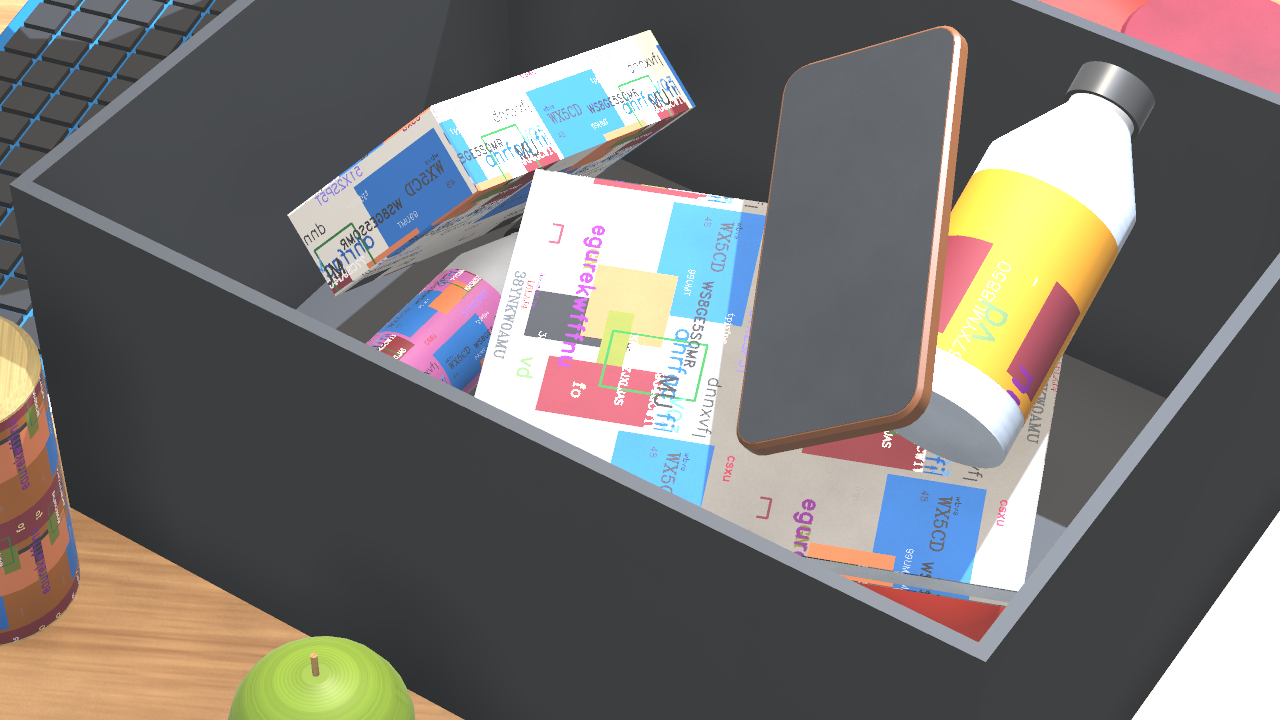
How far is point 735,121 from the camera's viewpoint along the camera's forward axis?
4.323 ft

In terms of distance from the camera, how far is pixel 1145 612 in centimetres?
110.3

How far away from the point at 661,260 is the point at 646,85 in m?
0.131

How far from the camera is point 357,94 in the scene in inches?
50.35

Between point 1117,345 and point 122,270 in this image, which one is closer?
point 122,270

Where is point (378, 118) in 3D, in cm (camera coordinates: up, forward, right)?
(10.2, 130.1, -11.0)

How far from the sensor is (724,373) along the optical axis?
113.2 centimetres

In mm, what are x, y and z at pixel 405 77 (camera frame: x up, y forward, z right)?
(119, 1307, -99)

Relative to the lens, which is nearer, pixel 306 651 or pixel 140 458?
pixel 306 651

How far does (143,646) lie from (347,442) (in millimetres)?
152

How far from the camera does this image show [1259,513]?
119.8 centimetres

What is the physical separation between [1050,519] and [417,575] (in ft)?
0.873

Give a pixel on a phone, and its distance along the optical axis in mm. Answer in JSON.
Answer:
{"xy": [854, 245], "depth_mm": 1092}

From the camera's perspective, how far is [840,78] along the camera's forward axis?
1.135 meters

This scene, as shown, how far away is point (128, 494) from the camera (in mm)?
1196

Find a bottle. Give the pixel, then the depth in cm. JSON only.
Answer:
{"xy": [1029, 262], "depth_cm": 107.3}

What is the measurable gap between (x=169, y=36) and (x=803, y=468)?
450mm

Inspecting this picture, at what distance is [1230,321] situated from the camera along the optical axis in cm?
105.9

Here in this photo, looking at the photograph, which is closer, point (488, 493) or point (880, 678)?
point (880, 678)
